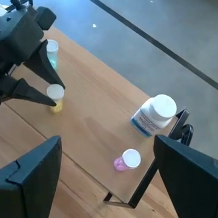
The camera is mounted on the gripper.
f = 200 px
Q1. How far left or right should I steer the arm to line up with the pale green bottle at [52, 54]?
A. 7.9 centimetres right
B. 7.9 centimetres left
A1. B.

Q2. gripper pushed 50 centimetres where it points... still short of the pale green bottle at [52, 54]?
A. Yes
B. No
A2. B.

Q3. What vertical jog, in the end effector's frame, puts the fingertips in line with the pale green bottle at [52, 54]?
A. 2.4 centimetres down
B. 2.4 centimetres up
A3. B.

